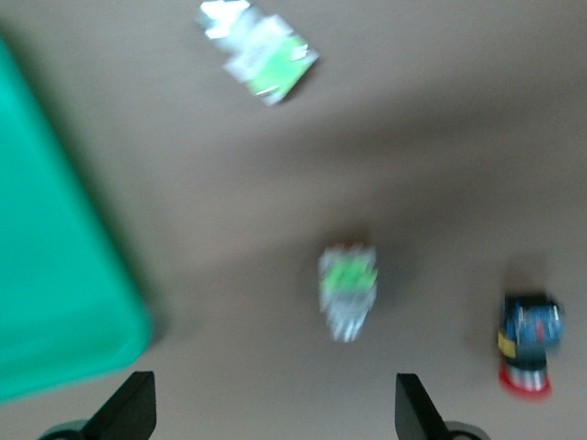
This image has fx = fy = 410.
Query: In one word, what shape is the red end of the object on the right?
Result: Round
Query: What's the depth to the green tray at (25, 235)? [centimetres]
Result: ~31.5 centimetres
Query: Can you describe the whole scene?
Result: A camera looks down on a plain greyish surface with a few small, blurry objects scattered on it, some clear with green parts and one dark with blue and red. Part of a green tray shows on the left. Two black gripper fingers reach in at the bottom edge.
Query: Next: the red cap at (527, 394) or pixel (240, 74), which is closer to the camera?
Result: pixel (240, 74)
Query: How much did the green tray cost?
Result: Can't tell from the photo.
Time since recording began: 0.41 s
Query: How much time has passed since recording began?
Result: 0.41 s have passed since recording began.
